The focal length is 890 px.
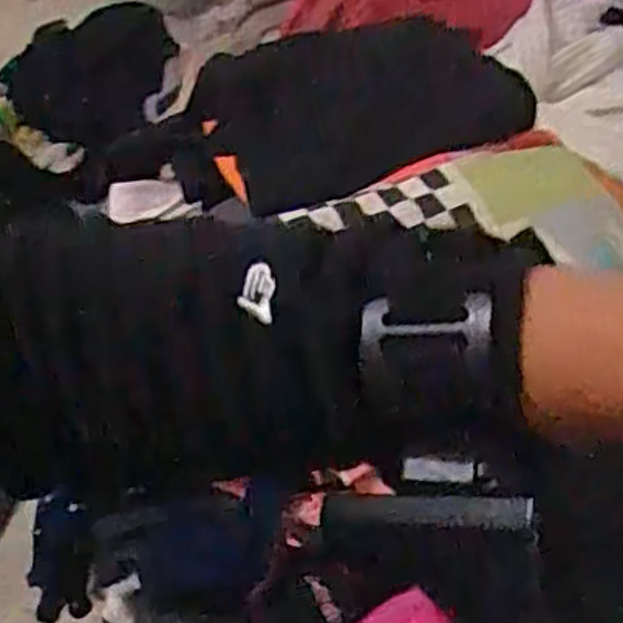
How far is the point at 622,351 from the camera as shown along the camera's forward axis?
0.674ft

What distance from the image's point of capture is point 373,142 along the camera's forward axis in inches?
40.37

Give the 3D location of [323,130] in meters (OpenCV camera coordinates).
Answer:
(0.014, -0.199, 1.000)

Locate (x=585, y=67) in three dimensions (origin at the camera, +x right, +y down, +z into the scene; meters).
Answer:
(0.402, -0.356, 1.335)

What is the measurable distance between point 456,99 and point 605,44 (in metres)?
0.49

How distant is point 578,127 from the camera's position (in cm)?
122.9

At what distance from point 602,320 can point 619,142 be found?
1.12 m

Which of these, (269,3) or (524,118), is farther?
(269,3)

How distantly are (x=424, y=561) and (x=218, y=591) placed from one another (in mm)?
181

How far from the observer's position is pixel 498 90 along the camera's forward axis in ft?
3.18

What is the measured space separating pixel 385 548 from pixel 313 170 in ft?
1.56

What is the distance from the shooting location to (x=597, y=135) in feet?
4.05

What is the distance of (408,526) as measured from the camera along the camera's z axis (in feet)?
2.38

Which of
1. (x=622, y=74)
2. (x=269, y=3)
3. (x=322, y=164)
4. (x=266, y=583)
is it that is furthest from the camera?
(x=269, y=3)

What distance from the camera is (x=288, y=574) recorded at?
75.0cm

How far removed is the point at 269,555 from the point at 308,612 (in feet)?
0.22

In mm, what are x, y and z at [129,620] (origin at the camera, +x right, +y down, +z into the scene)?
(-167, 283, 791)

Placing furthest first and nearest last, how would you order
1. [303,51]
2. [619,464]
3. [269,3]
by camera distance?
1. [269,3]
2. [303,51]
3. [619,464]

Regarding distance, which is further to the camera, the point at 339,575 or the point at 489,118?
the point at 489,118

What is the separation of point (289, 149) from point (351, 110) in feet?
0.26

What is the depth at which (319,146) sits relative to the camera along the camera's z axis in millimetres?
1021

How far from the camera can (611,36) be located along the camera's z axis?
1.38m

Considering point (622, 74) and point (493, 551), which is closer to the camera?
point (493, 551)
